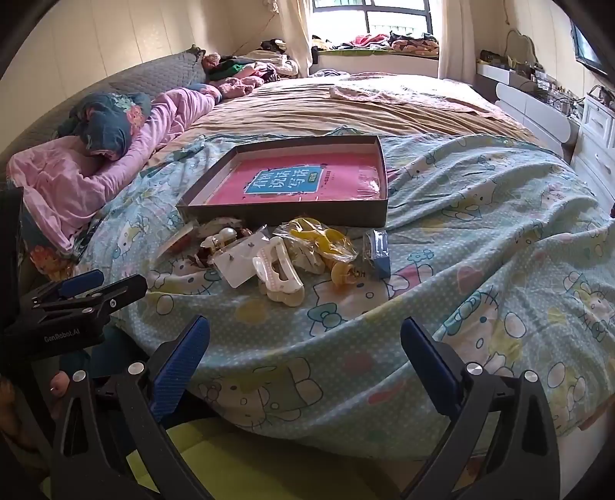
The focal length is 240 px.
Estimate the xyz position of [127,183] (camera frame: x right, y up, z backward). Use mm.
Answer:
(-565, 222, -567)

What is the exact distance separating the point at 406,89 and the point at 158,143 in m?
1.122

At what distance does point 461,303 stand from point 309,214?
19.4 cm

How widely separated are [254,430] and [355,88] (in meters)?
1.201

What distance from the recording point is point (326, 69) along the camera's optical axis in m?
2.058

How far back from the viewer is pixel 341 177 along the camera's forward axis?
1.176 feet

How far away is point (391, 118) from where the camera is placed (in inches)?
21.73

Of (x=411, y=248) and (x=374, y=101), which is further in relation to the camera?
(x=374, y=101)

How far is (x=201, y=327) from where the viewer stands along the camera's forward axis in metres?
0.103

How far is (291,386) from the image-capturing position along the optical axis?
0.180 metres

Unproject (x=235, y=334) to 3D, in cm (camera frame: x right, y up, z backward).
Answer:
(-6.7, -7.7, -21.0)

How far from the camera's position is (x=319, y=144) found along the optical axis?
0.428m

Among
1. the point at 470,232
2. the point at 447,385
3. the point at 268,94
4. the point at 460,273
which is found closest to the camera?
the point at 447,385

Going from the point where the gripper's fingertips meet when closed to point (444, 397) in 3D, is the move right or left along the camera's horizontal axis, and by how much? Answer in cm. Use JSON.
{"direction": "right", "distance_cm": 4.9}

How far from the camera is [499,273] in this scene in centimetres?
18.1

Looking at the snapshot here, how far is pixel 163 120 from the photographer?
2.466 feet

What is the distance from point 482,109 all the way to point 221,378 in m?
1.108

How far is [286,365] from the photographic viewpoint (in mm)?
185

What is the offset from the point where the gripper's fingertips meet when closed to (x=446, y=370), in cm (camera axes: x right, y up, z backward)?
(5.0, -0.5, 6.4)

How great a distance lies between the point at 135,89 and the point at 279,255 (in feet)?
6.035

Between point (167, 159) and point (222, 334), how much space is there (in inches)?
25.45

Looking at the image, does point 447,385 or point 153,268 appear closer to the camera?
point 447,385

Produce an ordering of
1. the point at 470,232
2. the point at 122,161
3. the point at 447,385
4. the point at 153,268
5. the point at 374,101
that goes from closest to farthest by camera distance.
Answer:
1. the point at 447,385
2. the point at 470,232
3. the point at 153,268
4. the point at 122,161
5. the point at 374,101

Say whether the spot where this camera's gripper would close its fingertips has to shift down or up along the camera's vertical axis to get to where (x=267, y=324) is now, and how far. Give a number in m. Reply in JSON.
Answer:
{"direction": "down", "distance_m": 0.028}

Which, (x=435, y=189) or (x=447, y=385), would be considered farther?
(x=435, y=189)

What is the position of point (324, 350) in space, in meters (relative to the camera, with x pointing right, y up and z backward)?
(0.016, -0.078, -0.179)

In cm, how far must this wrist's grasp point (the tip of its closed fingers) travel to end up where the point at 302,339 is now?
7.5
